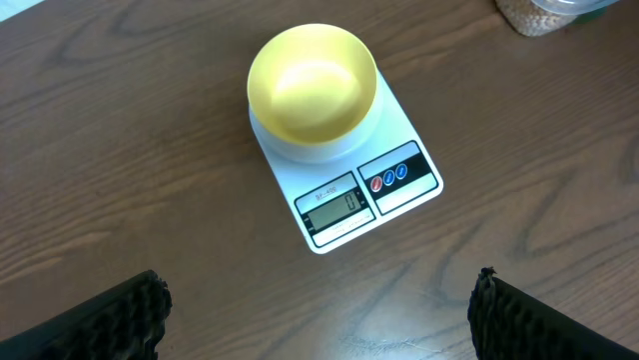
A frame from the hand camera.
- Compute the depth of point [305, 198] in camera coordinates.
- Point [305, 198] sits about 33.1 cm away.
- How far away from the viewer does point [293, 249] sit?
- Approximately 34.2 cm.
- depth of point [242, 116]
- Estimated at 38.0 cm.
- What's the 3D distance point [115, 50] to point [242, 116]?
- Estimated: 20.0 cm.
- Distance from camera: which is greater, point [43, 183] or point [314, 204]?
- point [43, 183]
- Would you say point [115, 50] or point [283, 151] is farther from the camera?
- Probably point [115, 50].
